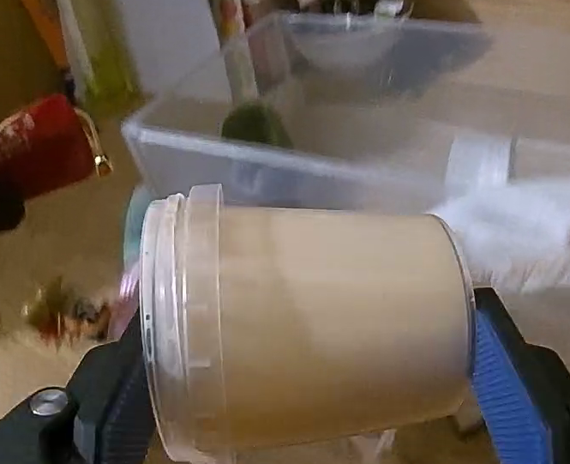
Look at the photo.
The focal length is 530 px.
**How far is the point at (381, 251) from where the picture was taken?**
109 mm

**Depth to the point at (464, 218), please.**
173 mm

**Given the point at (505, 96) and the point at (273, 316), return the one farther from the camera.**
The point at (505, 96)

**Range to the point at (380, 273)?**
106 mm

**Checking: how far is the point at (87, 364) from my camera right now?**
90 mm

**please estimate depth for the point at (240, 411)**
98 mm

